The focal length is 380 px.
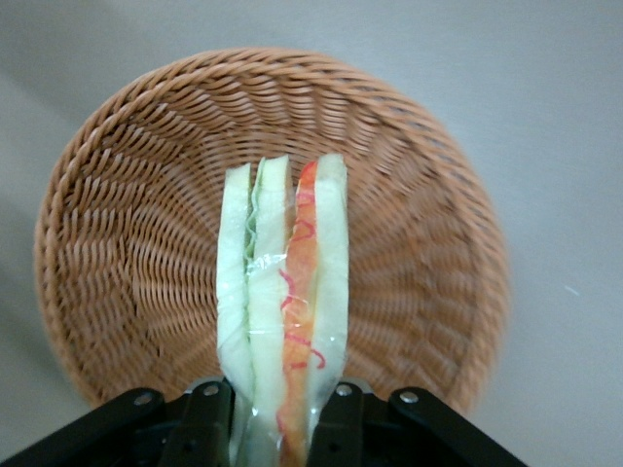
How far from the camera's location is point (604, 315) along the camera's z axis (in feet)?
0.877

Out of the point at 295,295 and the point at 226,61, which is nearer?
the point at 295,295

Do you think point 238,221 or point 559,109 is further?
point 559,109

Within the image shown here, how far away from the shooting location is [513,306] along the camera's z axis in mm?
272

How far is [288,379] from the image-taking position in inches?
4.46

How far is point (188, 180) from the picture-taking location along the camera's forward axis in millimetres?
263

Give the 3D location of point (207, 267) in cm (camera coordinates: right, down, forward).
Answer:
(-7.8, 2.1, 27.6)

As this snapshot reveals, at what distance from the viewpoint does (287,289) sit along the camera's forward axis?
0.396 ft

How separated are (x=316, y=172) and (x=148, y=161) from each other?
165 millimetres

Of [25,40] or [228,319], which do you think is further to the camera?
[25,40]

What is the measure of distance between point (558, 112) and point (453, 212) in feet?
0.344

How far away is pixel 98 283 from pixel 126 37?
6.78 inches

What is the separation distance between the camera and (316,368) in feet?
0.376

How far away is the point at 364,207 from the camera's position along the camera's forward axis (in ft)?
0.830

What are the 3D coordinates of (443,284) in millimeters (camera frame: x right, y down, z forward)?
(85, 30, 248)

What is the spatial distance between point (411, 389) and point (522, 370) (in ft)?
0.712

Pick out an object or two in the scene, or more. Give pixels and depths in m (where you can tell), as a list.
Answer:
- clear-wrapped triangular white-bread sandwich (284, 311)
- round woven basket (117, 243): 0.277 m

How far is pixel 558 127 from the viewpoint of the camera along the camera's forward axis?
243mm
